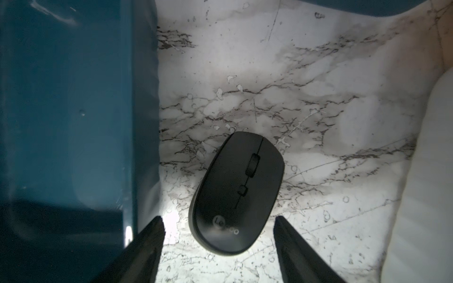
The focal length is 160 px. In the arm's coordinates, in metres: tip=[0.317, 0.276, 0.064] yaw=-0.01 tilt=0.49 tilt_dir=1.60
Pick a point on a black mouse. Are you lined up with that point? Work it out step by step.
Black mouse: at (233, 201)
Spot straight below the gripper: (223, 213)
Offset right in the picture ≈ 0.007 m
Offset up in the picture ≈ 0.008 m
Picture right, in the arm's axes = (cos(yaw), sin(yaw)) = (cos(-0.01), sin(-0.01)) = (1.000, -0.010)
Picture up, in the arm's axes = (-sin(yaw), cos(yaw)) = (0.010, 1.000)
Move = offset right * picture right + offset up * picture up = 0.007 * (1.000, -0.010) + 0.008 * (0.010, 1.000) = (0.007, 0.008) m
Goal = tip + move = (0.317, 0.276) + (0.007, 0.008) = (0.324, 0.284) m
Length of the move = sqrt(0.007^2 + 0.008^2) = 0.011 m
Lined up (within 0.02 m)? 0.011 < 0.02, so yes
